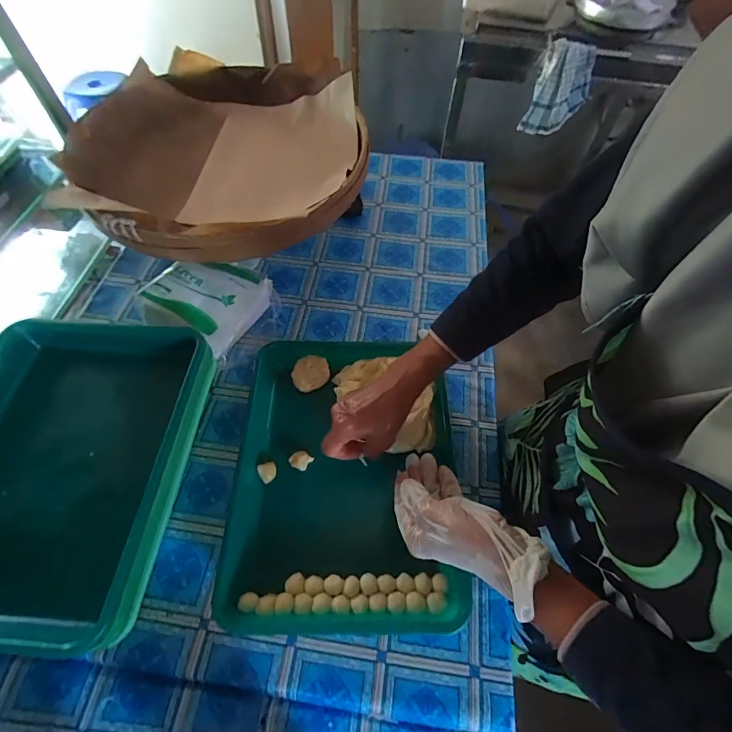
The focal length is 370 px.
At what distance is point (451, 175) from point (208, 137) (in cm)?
50.7

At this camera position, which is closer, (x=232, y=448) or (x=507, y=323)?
(x=507, y=323)

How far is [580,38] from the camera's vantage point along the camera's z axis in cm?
99.0

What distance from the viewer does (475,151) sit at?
148.4 centimetres

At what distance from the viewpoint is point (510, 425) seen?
1.680 feet

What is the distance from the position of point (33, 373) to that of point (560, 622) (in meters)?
0.63

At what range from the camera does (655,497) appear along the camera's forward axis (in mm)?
184

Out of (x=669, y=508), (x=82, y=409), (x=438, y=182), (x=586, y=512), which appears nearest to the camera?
(x=669, y=508)

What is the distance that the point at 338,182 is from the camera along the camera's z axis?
0.64 meters

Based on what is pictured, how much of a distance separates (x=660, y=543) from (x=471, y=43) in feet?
4.48

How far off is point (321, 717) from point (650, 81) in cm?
161.7

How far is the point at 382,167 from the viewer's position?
0.84m

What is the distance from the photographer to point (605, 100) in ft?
4.84

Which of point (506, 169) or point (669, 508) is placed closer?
point (669, 508)

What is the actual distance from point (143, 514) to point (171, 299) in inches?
12.39

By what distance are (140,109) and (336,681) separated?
93.6 centimetres

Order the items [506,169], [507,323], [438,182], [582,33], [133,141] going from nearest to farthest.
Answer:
[507,323]
[133,141]
[438,182]
[582,33]
[506,169]

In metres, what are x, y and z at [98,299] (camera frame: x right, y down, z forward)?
(-0.465, -0.116, 0.654)

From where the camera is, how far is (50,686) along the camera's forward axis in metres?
0.41

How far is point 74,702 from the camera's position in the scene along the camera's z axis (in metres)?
0.41

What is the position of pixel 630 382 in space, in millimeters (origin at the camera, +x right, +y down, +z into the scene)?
(148, 9, 209)

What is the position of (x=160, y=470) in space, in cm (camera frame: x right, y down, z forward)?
(-23.4, 11.9, 42.7)

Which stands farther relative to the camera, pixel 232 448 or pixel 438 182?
pixel 438 182
